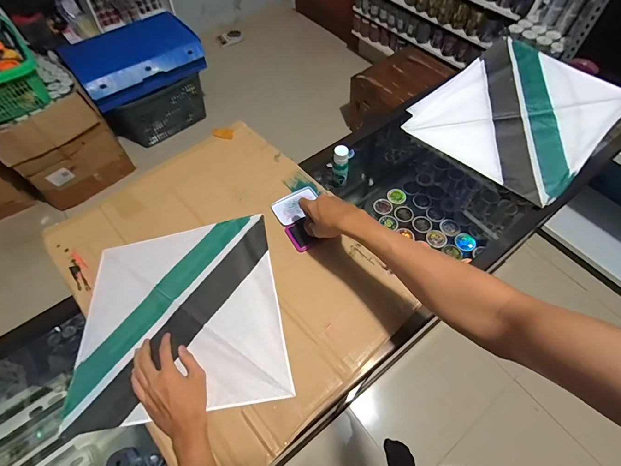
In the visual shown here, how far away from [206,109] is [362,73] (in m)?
1.120

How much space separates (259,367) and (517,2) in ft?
5.907

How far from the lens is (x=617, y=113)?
703mm

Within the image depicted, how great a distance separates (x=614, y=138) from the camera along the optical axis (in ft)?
4.026

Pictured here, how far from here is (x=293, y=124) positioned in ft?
7.650

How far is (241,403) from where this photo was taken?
51.1cm

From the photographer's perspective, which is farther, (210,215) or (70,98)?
(70,98)

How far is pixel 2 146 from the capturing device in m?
1.516

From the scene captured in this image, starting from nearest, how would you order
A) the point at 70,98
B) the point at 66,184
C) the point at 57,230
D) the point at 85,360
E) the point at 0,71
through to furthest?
the point at 85,360
the point at 57,230
the point at 0,71
the point at 70,98
the point at 66,184

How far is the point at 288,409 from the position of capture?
503 mm

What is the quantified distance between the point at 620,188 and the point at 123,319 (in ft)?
6.394

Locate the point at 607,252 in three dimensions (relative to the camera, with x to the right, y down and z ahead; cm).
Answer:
(151.2, 9.8, 164.1)

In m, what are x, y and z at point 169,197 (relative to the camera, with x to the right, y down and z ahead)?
(-0.311, -0.078, 0.730)

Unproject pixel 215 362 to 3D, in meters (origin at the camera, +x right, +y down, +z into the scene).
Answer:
(-0.157, 0.215, 0.543)

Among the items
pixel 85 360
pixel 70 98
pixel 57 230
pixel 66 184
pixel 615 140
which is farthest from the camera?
pixel 66 184

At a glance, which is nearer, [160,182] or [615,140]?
[160,182]

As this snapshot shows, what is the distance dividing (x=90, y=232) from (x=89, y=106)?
4.297 feet

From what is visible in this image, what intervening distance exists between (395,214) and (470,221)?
26.9 centimetres

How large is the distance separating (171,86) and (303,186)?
1.616 meters

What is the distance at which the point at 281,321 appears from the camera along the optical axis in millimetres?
581

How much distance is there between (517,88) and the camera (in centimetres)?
78.4

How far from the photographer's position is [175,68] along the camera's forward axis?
1.811 meters

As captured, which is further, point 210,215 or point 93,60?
point 93,60
